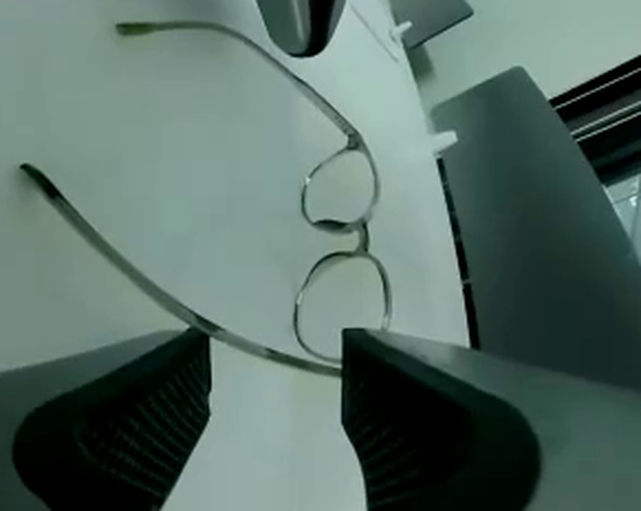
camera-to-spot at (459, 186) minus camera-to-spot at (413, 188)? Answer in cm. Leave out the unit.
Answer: 15.3
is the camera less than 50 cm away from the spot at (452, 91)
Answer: no
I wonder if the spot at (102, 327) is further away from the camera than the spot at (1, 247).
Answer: yes
